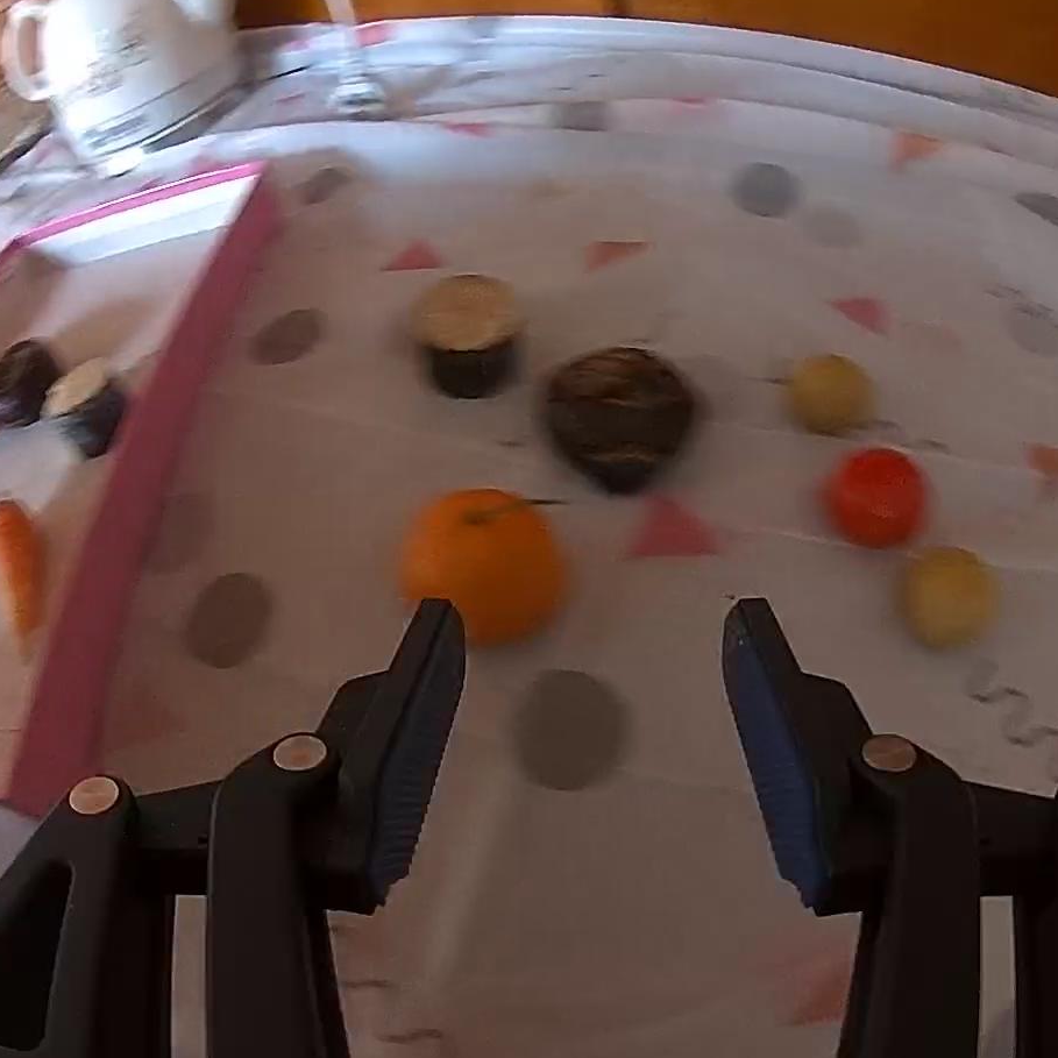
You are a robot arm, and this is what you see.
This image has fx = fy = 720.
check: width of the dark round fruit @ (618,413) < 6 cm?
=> Yes
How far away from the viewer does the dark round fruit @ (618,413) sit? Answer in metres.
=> 0.201 m
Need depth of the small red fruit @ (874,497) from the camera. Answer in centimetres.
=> 18.4 cm
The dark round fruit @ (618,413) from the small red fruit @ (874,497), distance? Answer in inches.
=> 3.0 in
